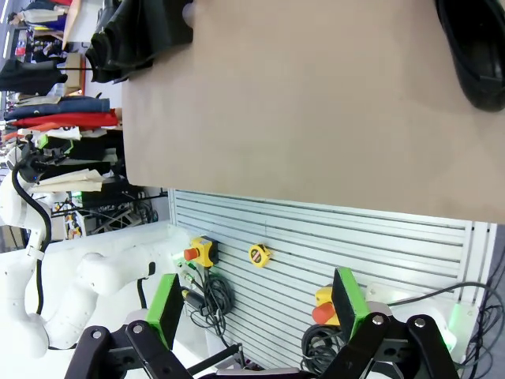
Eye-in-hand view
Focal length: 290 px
How wide is the yellow tape measure, for grasping purposes?

approximately 5.8 centimetres

Tell me which of the shoe at [472, 23] and the yellow tape measure sits nearer to the lens.

the shoe

Tell me how far it is between the shoe at [472, 23] and the yellow tape measure at [260, 254].

approximately 67.4 centimetres

